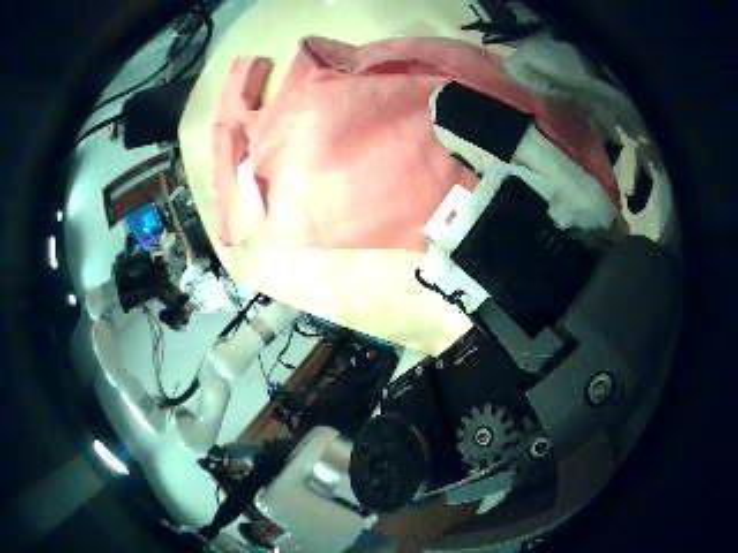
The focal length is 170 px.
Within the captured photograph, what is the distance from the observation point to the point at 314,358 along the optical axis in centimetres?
167.8

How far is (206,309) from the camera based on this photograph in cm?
138.0

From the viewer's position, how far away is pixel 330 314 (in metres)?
0.384

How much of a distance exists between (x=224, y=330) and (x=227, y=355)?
0.141 meters

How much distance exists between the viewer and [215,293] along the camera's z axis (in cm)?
135.8

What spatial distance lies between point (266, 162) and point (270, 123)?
6.6 centimetres

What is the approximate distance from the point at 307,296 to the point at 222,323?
7.702ft

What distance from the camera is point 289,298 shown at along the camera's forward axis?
1.494ft

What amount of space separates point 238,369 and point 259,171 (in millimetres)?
486

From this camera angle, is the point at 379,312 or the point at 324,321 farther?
the point at 324,321

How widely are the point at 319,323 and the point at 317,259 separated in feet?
1.090

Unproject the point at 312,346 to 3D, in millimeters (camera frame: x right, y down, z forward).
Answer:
(-586, 857, 1840)

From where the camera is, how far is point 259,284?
1.730 feet

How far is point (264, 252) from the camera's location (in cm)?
38.9

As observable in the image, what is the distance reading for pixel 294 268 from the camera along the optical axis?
35.6 centimetres

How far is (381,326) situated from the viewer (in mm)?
314

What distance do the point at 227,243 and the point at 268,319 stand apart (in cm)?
25.3

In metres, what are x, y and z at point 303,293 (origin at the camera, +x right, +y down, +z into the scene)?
(-0.144, 0.053, 0.398)

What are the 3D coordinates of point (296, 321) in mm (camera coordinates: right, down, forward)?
(-252, 186, 611)
